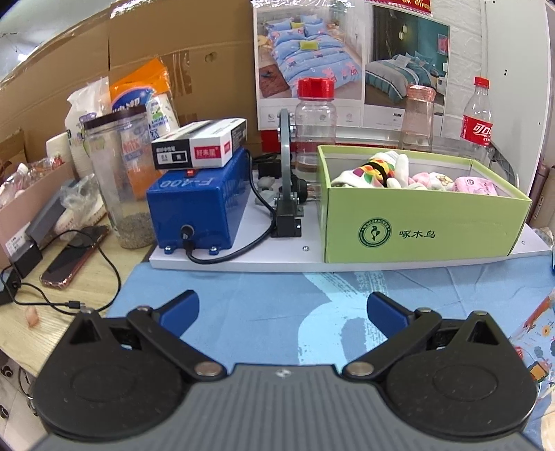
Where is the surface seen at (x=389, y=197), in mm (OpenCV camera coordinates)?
(98, -31, 230)

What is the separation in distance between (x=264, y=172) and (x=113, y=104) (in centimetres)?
33.5

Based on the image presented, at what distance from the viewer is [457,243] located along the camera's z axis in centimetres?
24.8

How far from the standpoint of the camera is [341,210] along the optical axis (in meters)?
0.243

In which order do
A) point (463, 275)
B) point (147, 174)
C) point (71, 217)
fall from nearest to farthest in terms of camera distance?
1. point (463, 275)
2. point (147, 174)
3. point (71, 217)

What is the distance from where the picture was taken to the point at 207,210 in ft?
0.914

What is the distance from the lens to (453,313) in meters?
0.222

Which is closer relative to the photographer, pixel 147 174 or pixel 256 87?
pixel 147 174

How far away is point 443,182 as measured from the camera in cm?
32.6

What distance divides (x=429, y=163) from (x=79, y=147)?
68.7 centimetres

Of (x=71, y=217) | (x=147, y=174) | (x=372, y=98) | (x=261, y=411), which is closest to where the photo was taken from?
(x=261, y=411)

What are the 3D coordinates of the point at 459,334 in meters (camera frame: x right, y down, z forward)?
(0.060, 0.036, 0.069)

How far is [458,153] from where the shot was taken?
42.2cm

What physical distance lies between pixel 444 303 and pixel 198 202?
0.964 feet

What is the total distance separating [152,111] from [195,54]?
14.3 cm

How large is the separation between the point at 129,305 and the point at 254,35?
1.550 feet

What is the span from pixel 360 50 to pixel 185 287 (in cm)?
49.4

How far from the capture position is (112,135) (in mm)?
258

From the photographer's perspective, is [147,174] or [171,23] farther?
[171,23]

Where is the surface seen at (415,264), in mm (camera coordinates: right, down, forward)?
(154, 39, 278)

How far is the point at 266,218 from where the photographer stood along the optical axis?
364 mm

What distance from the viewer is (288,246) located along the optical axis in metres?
0.310

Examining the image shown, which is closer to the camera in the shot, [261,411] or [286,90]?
[261,411]
